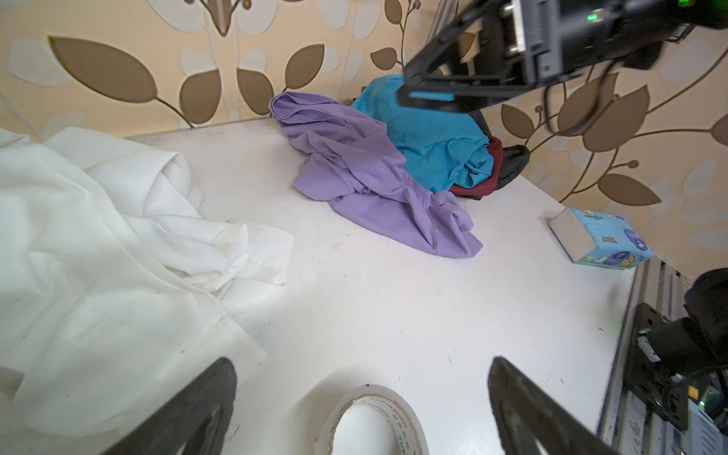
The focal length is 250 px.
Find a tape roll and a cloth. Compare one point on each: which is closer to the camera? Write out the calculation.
Tape roll: pixel (372, 395), depth ≈ 22.6 cm
Cloth: pixel (352, 174), depth ≈ 43.1 cm
Depths: 22.6 < 43.1
Closer: tape roll
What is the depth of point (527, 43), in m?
0.180
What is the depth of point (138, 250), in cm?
19.5
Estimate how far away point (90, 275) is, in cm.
19.1
